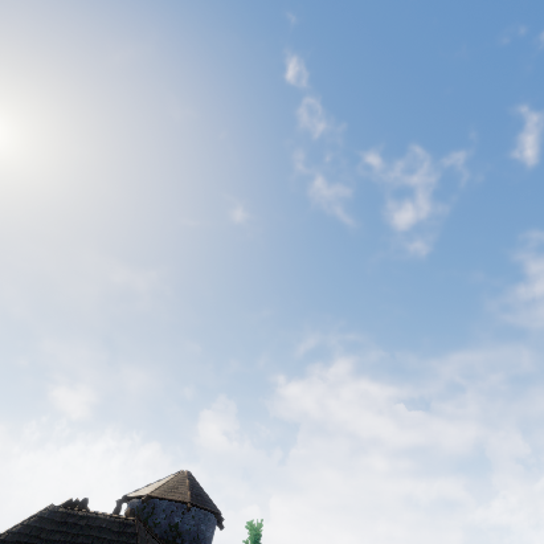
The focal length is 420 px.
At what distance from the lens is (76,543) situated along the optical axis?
13.6 m

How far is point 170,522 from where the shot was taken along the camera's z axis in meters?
23.8

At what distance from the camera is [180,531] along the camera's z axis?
77.6 feet

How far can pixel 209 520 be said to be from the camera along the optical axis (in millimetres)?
25105

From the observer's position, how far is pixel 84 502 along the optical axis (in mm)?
15252

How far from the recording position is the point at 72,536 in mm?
13856

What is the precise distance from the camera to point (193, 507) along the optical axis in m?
24.6
